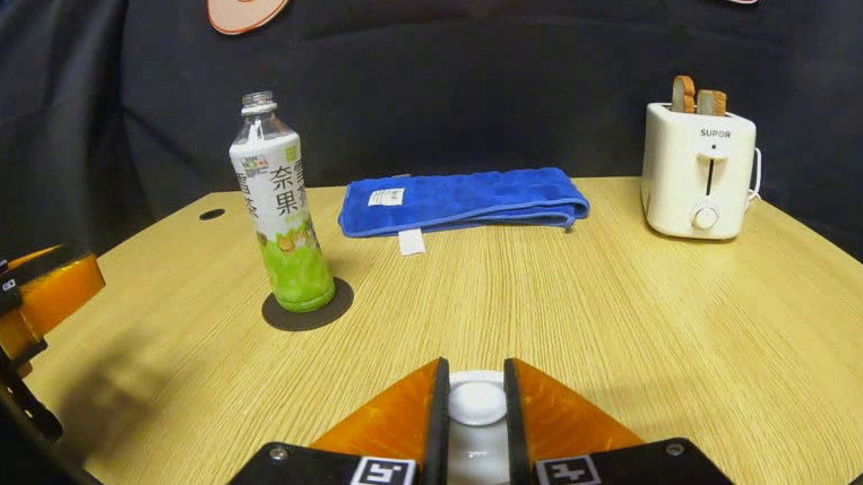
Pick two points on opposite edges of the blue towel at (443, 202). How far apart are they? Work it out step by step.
Physical size ≈ 39.0 cm
Opposite edges: (342, 208), (583, 195)
Size in pixels = sqrt((583 - 342)^2 + (208 - 195)^2) = 241 px
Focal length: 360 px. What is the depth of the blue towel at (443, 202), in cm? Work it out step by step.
Distance = focal length * physical size / size in pixels = 360 * 39.0 / 241 = 58.3 cm
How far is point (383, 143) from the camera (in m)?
0.659
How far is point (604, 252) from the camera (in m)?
0.420
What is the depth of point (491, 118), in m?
0.625
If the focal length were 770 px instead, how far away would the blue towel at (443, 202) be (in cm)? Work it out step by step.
Distance = focal length * physical size / size in pixels = 770 * 39.0 / 241 = 124.6 cm
